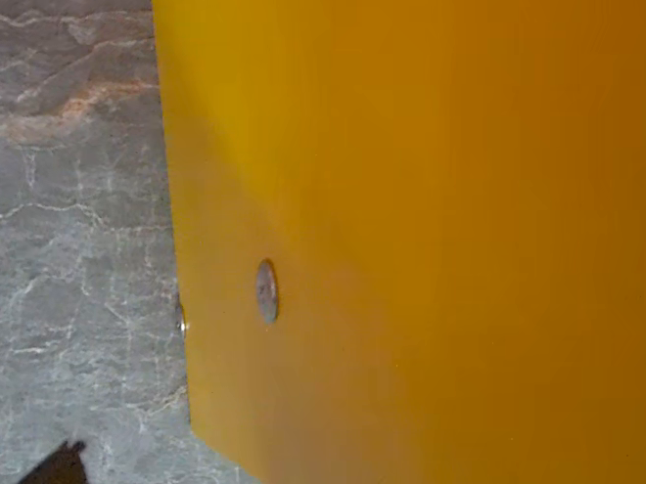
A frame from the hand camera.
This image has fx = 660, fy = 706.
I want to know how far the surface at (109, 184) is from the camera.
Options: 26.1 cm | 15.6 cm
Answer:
26.1 cm
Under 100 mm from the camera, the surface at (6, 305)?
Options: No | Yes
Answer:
No
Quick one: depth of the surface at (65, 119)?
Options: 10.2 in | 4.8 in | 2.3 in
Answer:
10.2 in
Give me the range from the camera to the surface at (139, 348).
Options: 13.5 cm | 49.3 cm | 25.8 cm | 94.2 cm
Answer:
25.8 cm
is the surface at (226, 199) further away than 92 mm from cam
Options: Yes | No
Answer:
Yes
